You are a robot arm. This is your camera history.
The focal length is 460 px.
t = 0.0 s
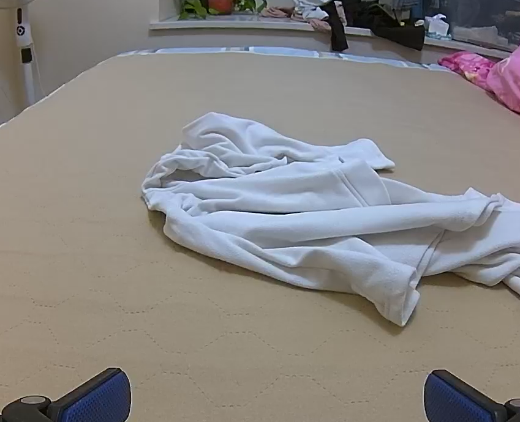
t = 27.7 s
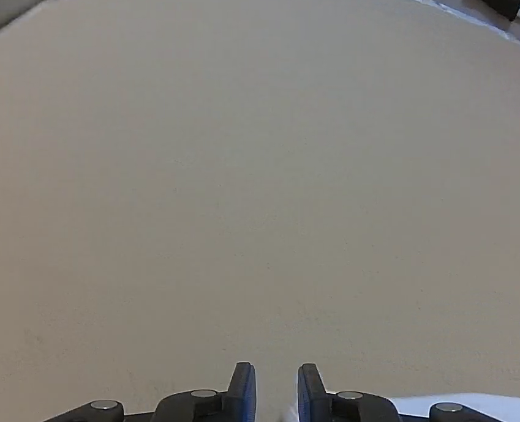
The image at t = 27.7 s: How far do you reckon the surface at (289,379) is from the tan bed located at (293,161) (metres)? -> About 0.212 metres.
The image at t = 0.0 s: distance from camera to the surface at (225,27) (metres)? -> About 2.050 metres.
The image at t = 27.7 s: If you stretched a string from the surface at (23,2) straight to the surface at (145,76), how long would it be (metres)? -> About 1.691 metres.
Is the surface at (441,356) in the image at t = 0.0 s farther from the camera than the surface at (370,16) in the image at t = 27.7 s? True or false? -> False.
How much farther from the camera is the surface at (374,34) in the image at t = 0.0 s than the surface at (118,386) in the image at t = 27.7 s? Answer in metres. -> 1.792 metres.
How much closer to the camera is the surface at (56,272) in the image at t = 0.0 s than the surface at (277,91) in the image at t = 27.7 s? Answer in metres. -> 0.079 metres.
